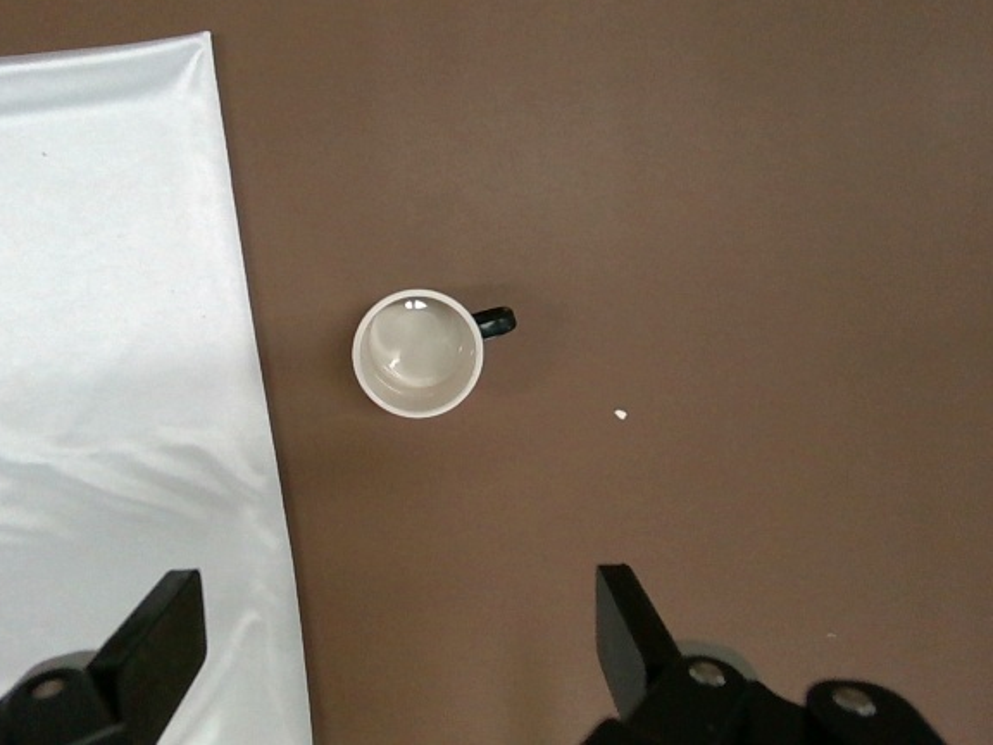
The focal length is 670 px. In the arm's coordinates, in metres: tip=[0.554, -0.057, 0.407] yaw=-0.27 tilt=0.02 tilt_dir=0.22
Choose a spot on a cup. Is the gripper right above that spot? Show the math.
Cup: at (416, 340)
Spot straight below the gripper: (421, 352)
Error right in the picture: about -0.004 m
Error up in the picture: about 0.010 m
Picture right, in the arm's axes = (cos(yaw), sin(yaw)) = (cos(-0.27), sin(-0.27)) = (0.964, -0.267)
Picture up, in the arm's axes = (-sin(yaw), cos(yaw)) = (0.267, 0.964)
Move = error right * picture right + error up * picture up = -0.004 * (0.964, -0.267) + 0.010 * (0.267, 0.964) = (-0.001, 0.011) m
Goal = tip + move = (0.554, -0.057) + (-0.001, 0.011) = (0.553, -0.046) m
Length of the move = sqrt((-0.001)^2 + 0.011^2) = 0.011 m
Lined up (within 0.02 m)? 0.011 < 0.02, so yes
